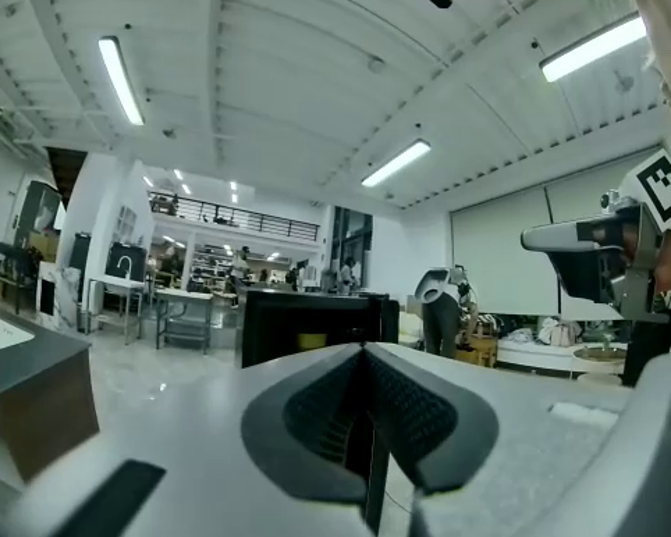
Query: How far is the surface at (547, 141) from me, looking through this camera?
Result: 1474mm
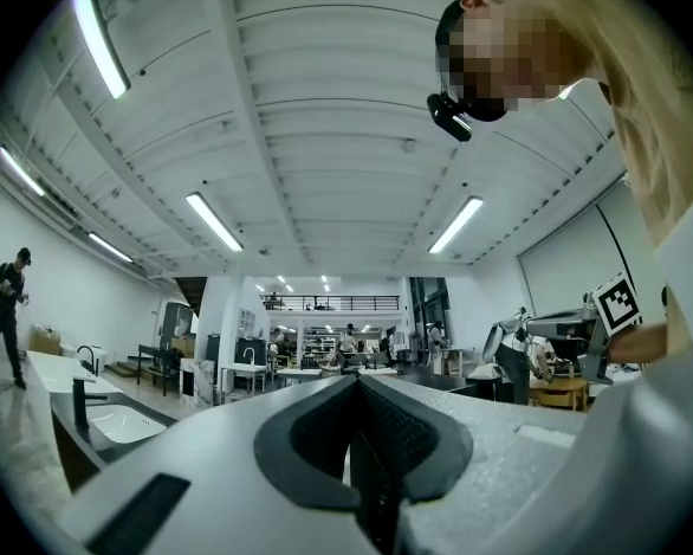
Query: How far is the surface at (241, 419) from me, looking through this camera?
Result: 55mm
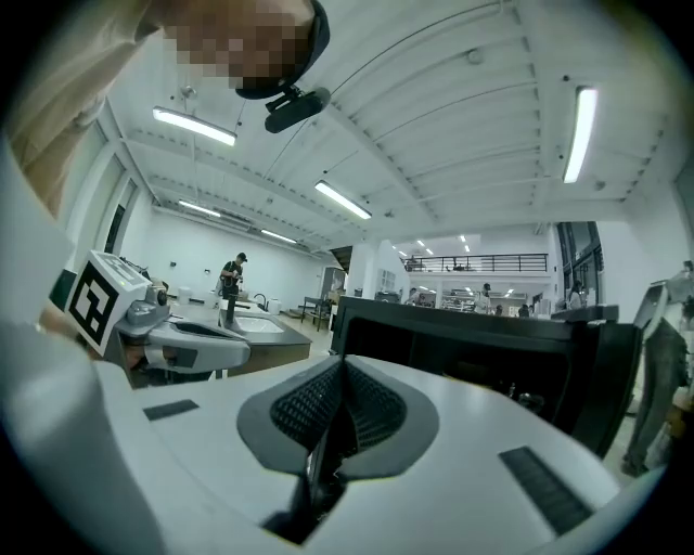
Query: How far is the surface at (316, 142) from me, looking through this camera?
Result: 2003mm
